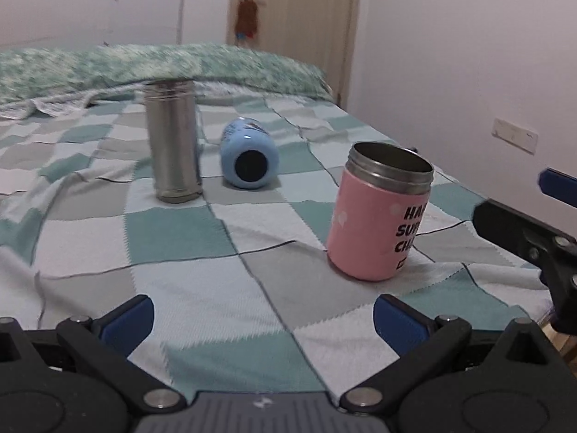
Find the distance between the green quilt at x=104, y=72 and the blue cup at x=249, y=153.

~68.8 cm

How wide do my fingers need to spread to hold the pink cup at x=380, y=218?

~7.5 cm

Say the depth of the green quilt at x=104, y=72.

~85.3 cm

